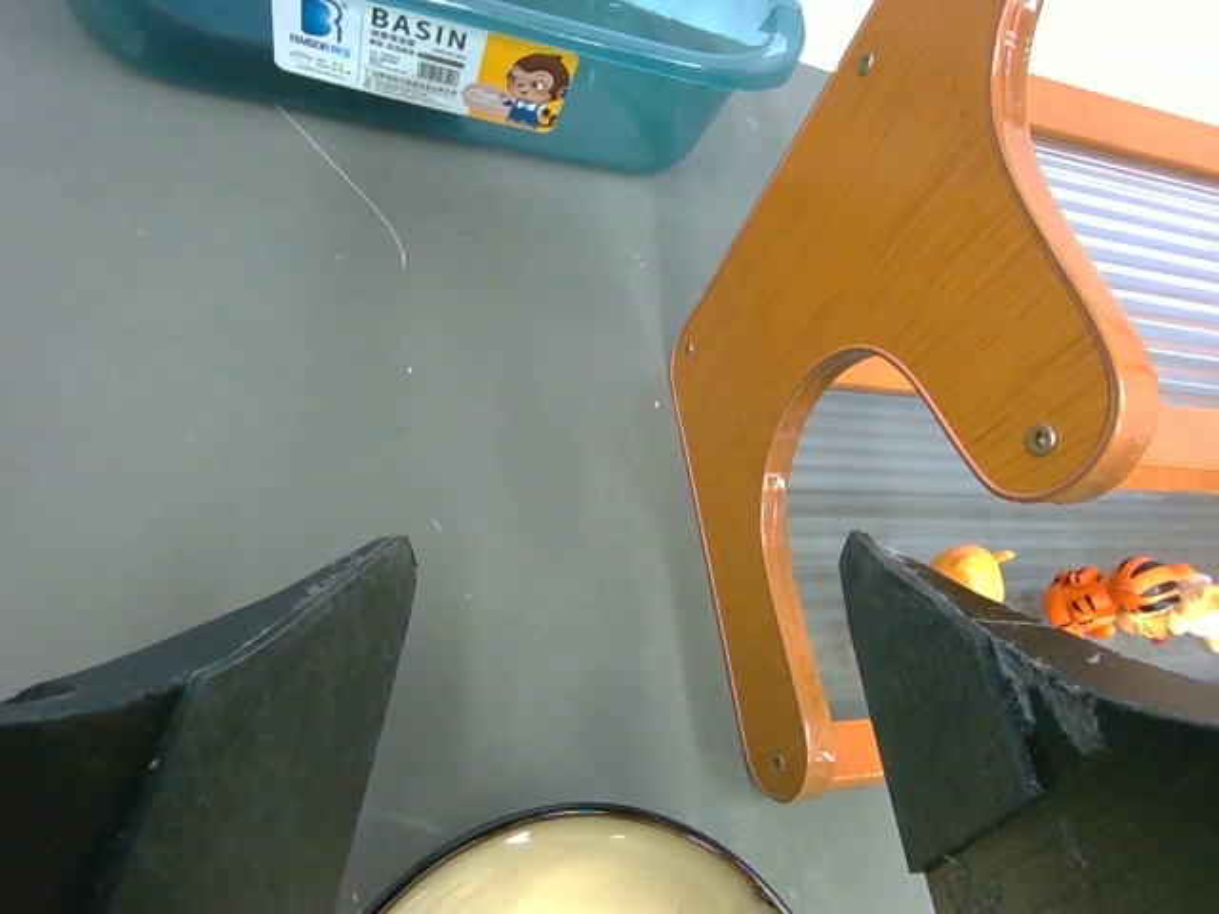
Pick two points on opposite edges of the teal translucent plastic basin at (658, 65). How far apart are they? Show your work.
Real span ≈ 27.1 cm
Edges: (191, 85), (779, 85)
Apparent span = 779 − 191 = 588 px
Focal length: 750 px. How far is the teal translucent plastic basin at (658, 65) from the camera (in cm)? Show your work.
Depth = focal length × real span ÷ apparent span = 750 × 27.1 ÷ 588 = 34.6 cm
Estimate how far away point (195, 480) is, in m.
0.249
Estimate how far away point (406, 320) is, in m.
0.309
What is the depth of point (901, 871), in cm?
25.5
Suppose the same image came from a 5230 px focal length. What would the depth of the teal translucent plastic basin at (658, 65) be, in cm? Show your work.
Depth = focal length × real span ÷ apparent span = 5230 × 27.1 ÷ 588 = 241.0 cm
